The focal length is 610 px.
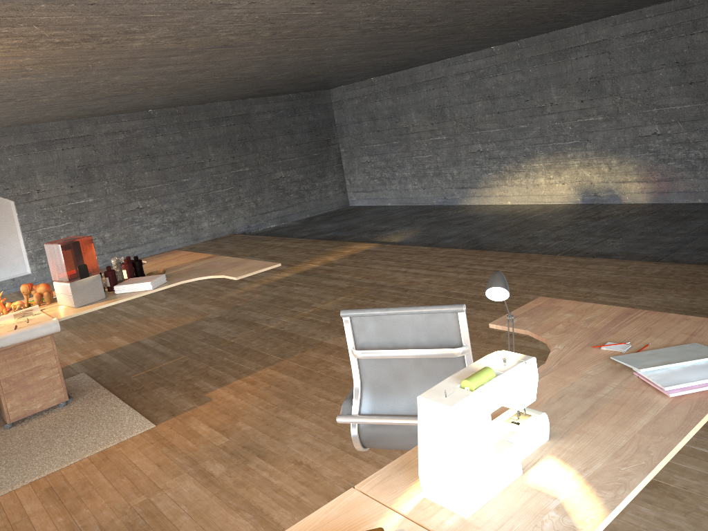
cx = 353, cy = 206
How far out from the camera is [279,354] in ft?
15.6

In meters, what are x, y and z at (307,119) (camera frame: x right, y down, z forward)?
(-0.99, -1.83, 12.93)

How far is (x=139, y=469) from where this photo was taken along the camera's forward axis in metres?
3.33

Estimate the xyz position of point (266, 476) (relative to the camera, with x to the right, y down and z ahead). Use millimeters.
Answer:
(-437, 1348, 3048)

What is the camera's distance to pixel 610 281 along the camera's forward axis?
5.13m

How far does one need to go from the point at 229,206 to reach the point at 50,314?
7715 mm

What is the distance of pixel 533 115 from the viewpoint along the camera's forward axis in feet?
31.3

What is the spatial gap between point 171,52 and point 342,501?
4.54 metres

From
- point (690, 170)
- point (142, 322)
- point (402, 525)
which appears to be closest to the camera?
point (402, 525)

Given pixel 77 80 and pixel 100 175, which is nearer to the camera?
pixel 77 80

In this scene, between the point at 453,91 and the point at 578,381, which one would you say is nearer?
the point at 578,381

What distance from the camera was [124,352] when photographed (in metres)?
5.44

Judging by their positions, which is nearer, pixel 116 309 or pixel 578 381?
pixel 578 381

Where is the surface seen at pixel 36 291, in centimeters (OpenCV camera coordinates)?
(-231, 62, 444)

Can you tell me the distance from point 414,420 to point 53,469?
252cm

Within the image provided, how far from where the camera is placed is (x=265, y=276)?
755 centimetres

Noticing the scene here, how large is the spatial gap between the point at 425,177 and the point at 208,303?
19.6 ft

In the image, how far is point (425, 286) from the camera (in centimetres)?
592

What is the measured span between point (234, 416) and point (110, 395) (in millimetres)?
1237

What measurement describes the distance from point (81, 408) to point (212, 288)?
123 inches

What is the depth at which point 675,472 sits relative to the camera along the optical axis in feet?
8.35

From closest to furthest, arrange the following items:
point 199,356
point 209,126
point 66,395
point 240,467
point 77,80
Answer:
1. point 240,467
2. point 66,395
3. point 199,356
4. point 77,80
5. point 209,126

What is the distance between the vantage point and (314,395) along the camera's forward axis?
12.7 feet
